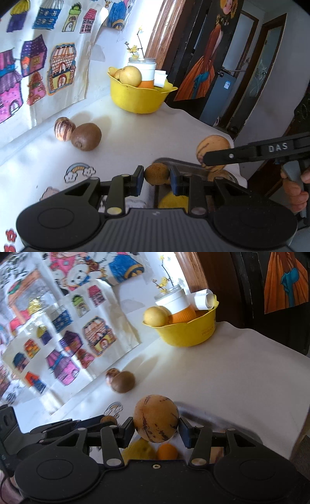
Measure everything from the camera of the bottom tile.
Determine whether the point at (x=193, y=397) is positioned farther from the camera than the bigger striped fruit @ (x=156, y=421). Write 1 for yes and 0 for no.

1

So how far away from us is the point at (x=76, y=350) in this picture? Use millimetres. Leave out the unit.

356

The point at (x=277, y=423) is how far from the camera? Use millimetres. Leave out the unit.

170

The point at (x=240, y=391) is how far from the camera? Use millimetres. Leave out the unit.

241

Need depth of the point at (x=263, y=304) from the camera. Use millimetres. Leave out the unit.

449

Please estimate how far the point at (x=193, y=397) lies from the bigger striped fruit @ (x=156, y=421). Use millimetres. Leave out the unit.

178

